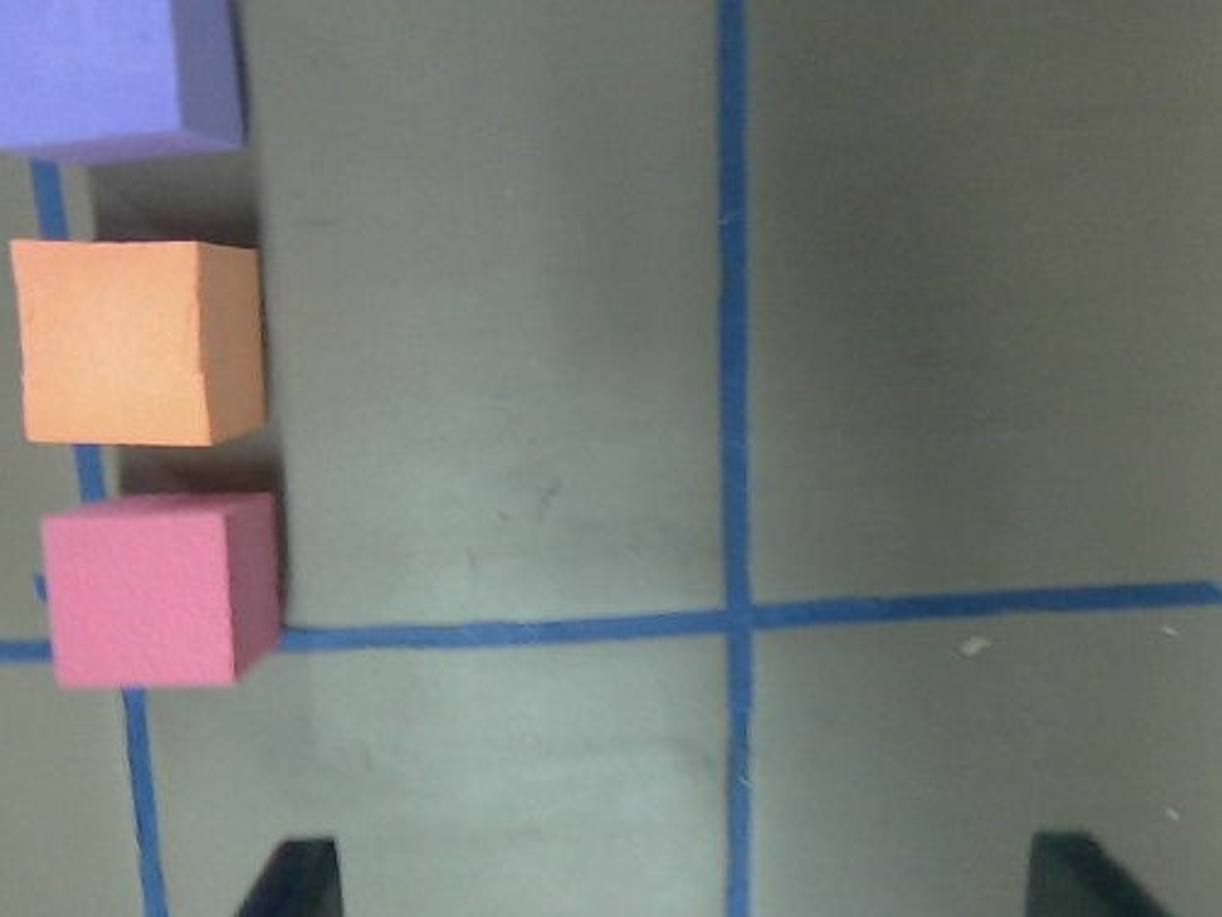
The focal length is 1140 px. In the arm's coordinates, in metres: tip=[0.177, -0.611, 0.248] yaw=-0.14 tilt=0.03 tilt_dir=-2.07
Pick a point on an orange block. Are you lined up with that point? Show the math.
Orange block: at (137, 330)
Where the gripper would land: (657, 523)
Offset right in the picture ~ -0.158 m
Offset up in the picture ~ 0.071 m
Picture right, in the arm's axes = (cos(yaw), sin(yaw)) = (cos(-0.14), sin(-0.14)) = (0.990, -0.140)
Picture up, in the arm's axes = (-sin(yaw), cos(yaw)) = (0.140, 0.990)
Move = offset right * picture right + offset up * picture up = -0.158 * (0.990, -0.140) + 0.071 * (0.140, 0.990) = (-0.146, 0.092) m
New position = tip + move = (0.177, -0.611) + (-0.146, 0.092) = (0.031, -0.519) m
Distance to move = sqrt((-0.146)**2 + 0.092**2) = 0.173 m
Lined up (within 0.02 m)? 0.173 >= 0.02, so no
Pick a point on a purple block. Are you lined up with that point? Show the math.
Purple block: at (89, 84)
Where the gripper would land: (657, 523)
Offset right in the picture ~ -0.162 m
Offset up in the picture ~ 0.140 m
Picture right, in the arm's axes = (cos(yaw), sin(yaw)) = (cos(-0.14), sin(-0.14)) = (0.990, -0.140)
Picture up, in the arm's axes = (-sin(yaw), cos(yaw)) = (0.140, 0.990)
Move = offset right * picture right + offset up * picture up = -0.162 * (0.990, -0.140) + 0.140 * (0.140, 0.990) = (-0.141, 0.161) m
New position = tip + move = (0.177, -0.611) + (-0.141, 0.161) = (0.036, -0.450) m
Distance to move = sqrt((-0.141)**2 + 0.161**2) = 0.214 m
Lined up (within 0.02 m)? 0.214 >= 0.02, so no
